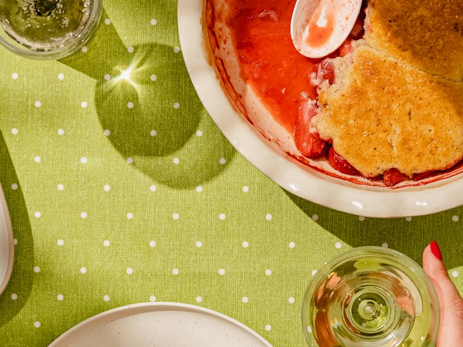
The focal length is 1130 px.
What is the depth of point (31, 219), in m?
0.766
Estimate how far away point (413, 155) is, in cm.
72.2
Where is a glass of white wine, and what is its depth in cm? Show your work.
Location: (371, 315)
Edge pixels: (304, 298), (437, 331)
Size in pixels = sqrt((437 - 304)^2 + (331 - 298)^2) = 137 px
Actual size ≈ 8.9 cm
Distance from the camera = focal length * actual size / size in pixels = 1130 * 8.9 / 137 = 73.4 cm
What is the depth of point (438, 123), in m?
0.721
